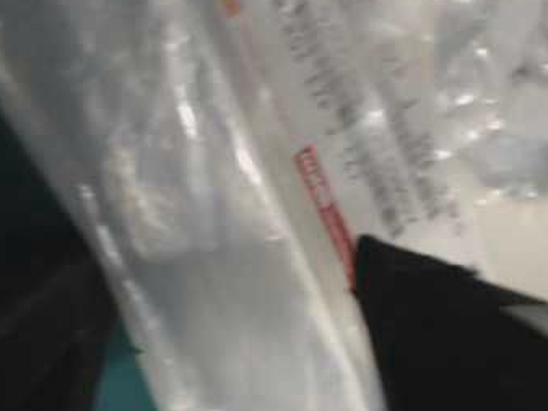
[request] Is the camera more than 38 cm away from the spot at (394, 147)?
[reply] no
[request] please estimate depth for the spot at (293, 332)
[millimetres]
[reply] About 154 mm.
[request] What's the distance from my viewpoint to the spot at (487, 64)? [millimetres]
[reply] Around 172 mm.
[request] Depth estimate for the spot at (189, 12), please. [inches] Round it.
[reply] About 5 in.
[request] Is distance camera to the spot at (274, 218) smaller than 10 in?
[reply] yes
